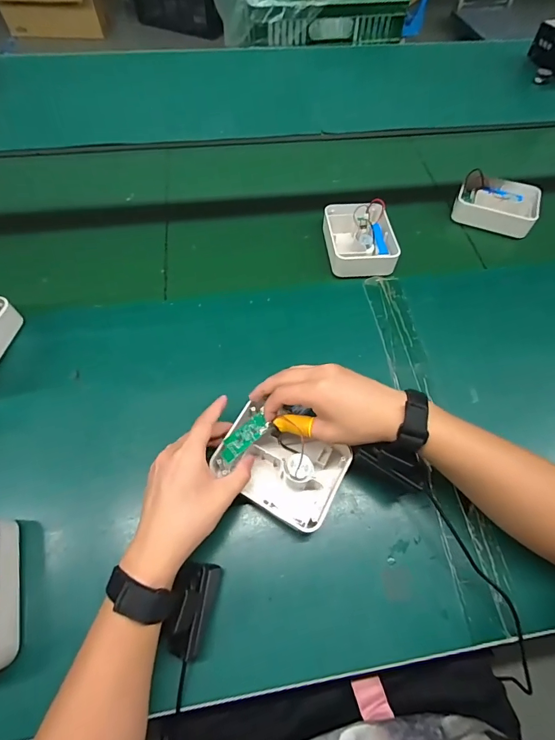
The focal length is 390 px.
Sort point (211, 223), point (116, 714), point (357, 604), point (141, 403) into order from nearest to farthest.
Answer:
point (116, 714) < point (357, 604) < point (141, 403) < point (211, 223)

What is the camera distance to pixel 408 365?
0.502 m

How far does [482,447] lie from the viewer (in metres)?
0.365

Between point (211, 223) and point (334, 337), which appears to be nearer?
point (334, 337)

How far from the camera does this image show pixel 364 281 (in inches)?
22.20

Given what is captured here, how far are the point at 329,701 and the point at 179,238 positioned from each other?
65.1cm

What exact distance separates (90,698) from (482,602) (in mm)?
354

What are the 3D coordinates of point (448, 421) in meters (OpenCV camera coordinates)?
(0.167, 0.049, 0.376)

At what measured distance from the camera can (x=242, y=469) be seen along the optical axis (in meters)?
0.394

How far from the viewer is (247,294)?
55.4 cm

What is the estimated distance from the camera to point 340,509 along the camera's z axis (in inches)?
16.82

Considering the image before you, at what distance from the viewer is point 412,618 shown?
1.259ft

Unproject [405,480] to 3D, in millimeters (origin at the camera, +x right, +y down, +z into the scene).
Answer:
(126, 107, 384)

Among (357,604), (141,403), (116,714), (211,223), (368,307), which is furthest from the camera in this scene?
(211,223)

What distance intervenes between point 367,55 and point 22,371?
3.615ft

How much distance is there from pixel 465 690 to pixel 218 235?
2.267 feet

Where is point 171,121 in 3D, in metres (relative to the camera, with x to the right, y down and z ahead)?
(-0.228, -0.537, 0.802)

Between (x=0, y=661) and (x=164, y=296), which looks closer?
(x=0, y=661)

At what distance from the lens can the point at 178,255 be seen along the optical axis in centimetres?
59.9

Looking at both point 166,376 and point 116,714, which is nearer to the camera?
point 116,714

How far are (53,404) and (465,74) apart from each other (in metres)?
1.240

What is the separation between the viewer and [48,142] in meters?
0.770

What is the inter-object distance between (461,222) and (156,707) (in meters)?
0.750
